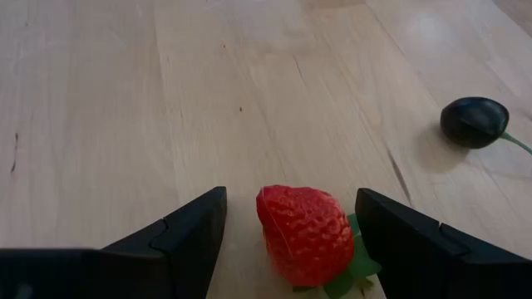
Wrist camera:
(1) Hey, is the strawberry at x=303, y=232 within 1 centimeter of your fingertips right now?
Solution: nope
